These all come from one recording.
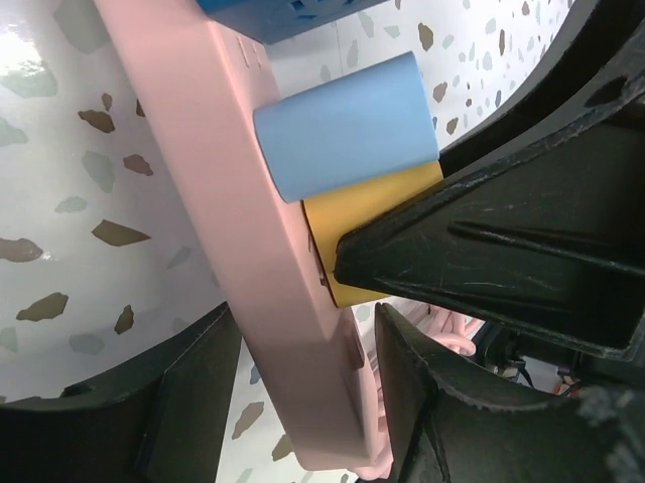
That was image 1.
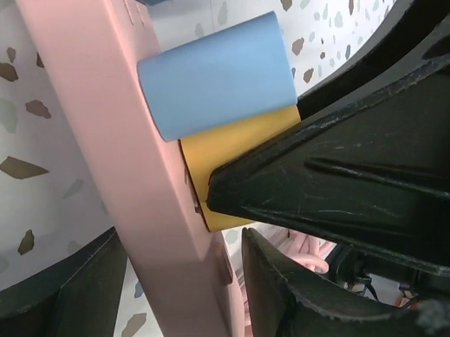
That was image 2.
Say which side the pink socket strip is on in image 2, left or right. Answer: left
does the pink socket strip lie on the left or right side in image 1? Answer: left
